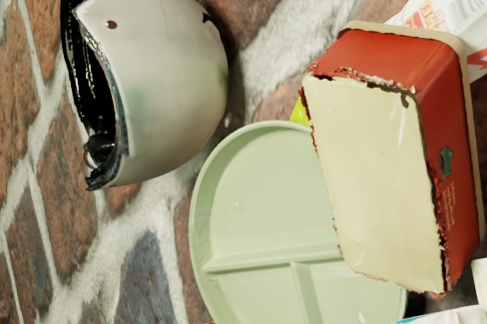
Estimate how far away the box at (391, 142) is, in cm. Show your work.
Edge pixels: (379, 23), (409, 290)
Physical span ≈ 16.9 cm
Apparent span = √((409 - 379)² + (290 - 23)²) = 269 px
Focal length ≈ 920 px
Depth = focal length × physical span / apparent span = 920 × 16.9 / 269 = 57.8 cm
